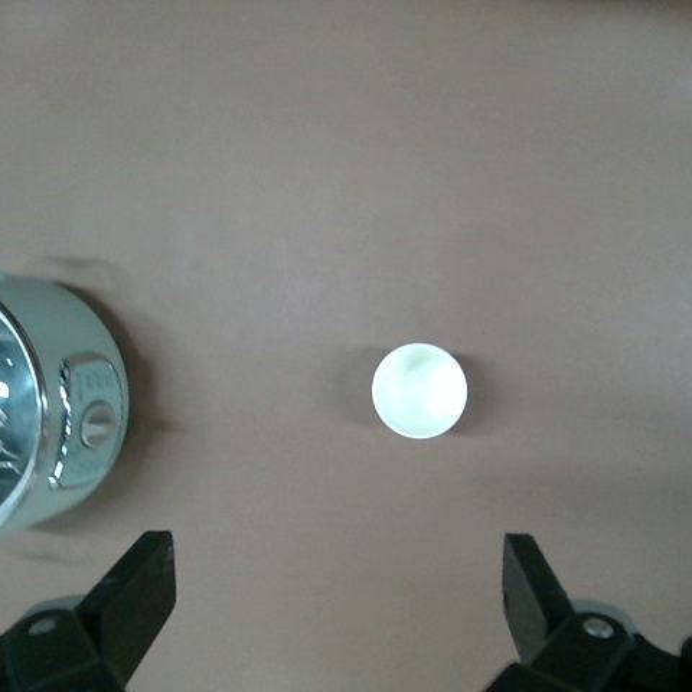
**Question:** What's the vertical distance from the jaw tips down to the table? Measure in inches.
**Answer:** 14.8

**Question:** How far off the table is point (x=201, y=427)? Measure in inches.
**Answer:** 0.0

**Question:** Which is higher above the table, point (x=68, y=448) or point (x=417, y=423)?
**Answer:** point (x=68, y=448)

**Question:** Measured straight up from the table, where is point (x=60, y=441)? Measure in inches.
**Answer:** 4.6

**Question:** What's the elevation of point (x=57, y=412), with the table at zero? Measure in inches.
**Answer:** 4.8

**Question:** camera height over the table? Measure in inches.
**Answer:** 21.1

